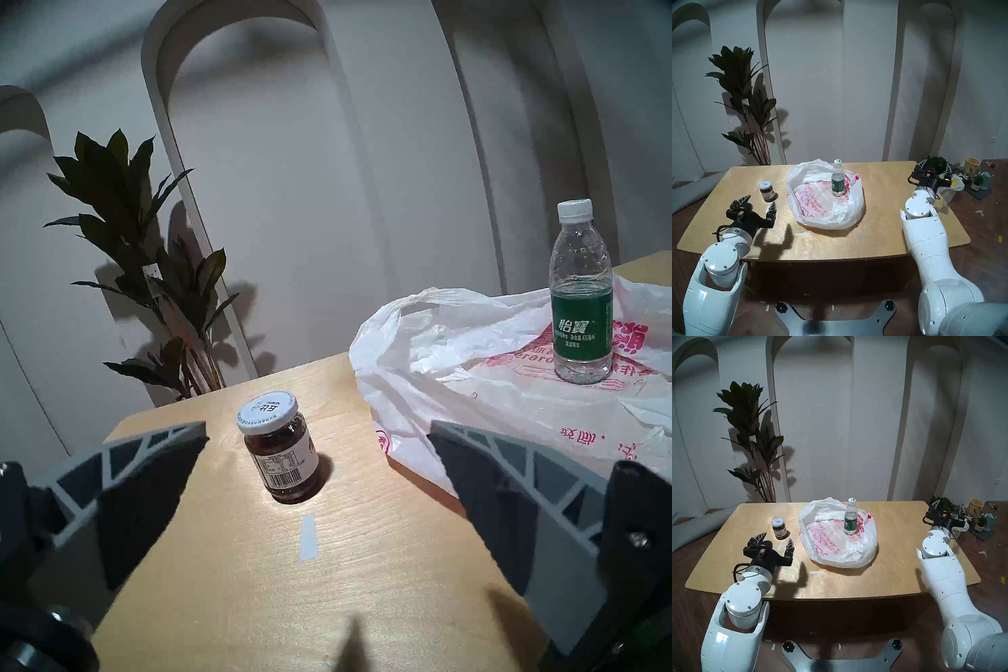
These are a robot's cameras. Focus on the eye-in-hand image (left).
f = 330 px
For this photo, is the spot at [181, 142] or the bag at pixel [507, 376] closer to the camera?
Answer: The bag at pixel [507, 376]
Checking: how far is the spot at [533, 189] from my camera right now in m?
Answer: 1.66 m
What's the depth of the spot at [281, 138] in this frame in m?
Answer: 1.46 m
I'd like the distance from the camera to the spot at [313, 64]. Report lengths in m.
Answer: 1.38 m
